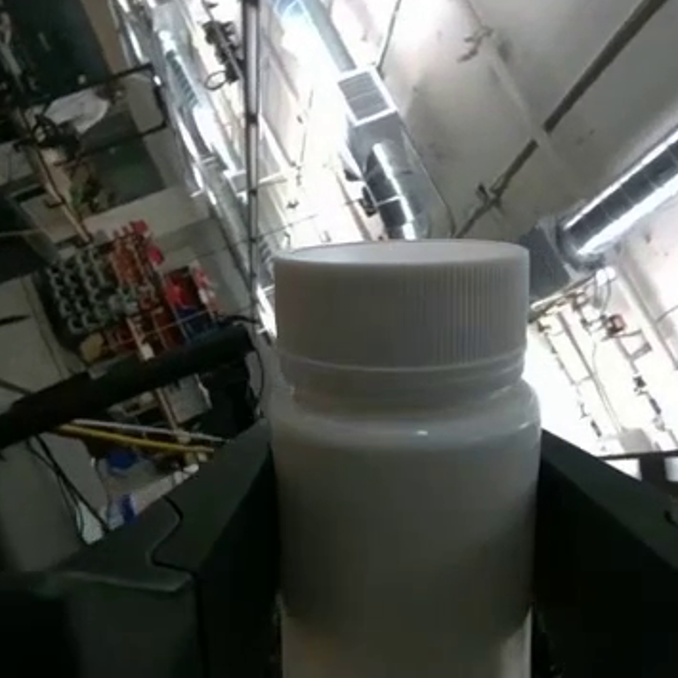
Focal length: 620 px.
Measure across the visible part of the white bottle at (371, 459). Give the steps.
Actual size ≈ 3.6 cm
Edge pixels: (274, 459), (537, 459)
Apparent size = 537 − 274 = 263 px
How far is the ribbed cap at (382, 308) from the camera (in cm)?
8.2
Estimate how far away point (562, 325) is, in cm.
308.4
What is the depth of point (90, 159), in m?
5.101
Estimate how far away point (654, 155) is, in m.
1.978
